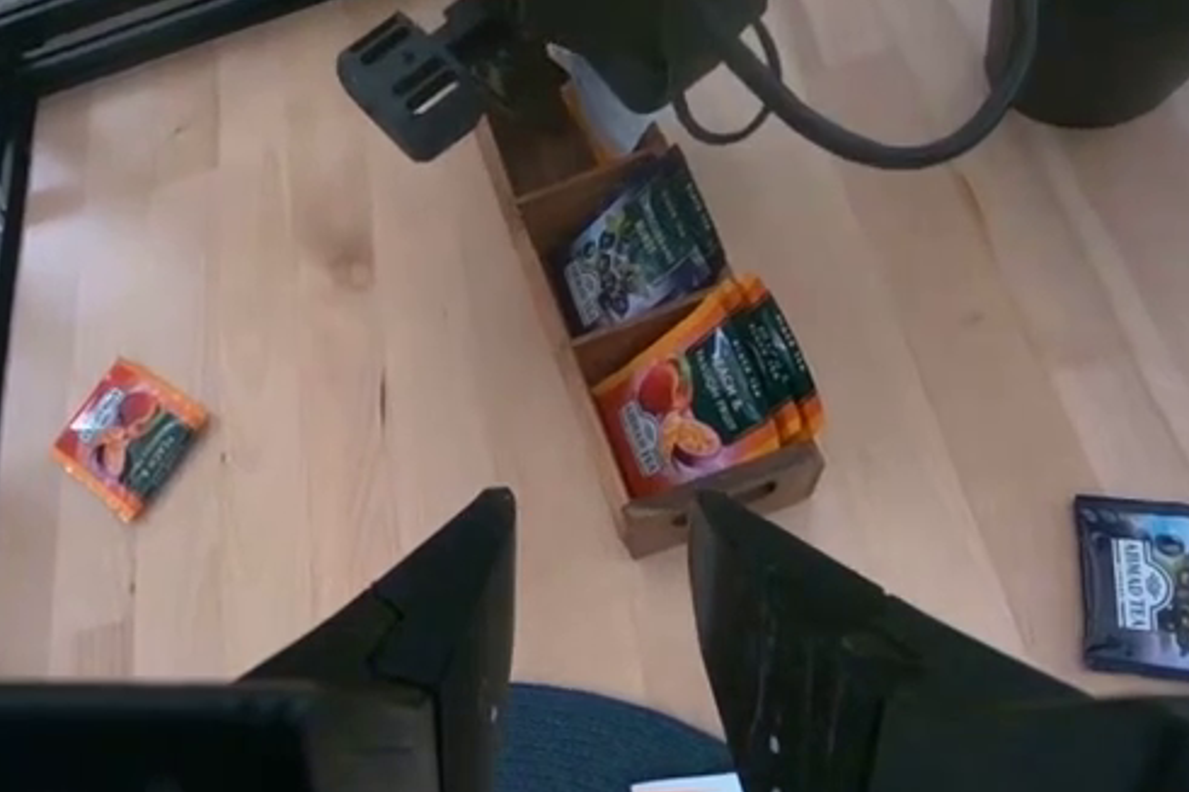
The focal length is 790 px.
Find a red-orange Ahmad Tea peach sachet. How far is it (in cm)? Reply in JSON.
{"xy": [136, 425], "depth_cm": 41.2}
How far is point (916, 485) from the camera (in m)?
0.319
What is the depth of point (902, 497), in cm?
31.8
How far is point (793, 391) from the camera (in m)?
0.280
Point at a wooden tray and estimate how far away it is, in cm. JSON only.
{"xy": [550, 175], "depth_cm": 37.4}
